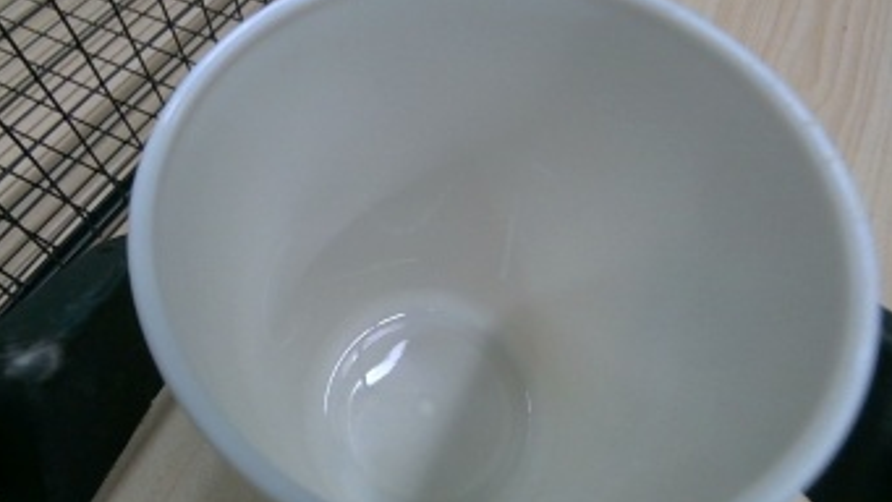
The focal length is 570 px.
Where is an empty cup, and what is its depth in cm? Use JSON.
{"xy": [500, 226], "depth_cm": 10.6}
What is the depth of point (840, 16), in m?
0.220
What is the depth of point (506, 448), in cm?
11.4
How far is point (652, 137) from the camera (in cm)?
7.9
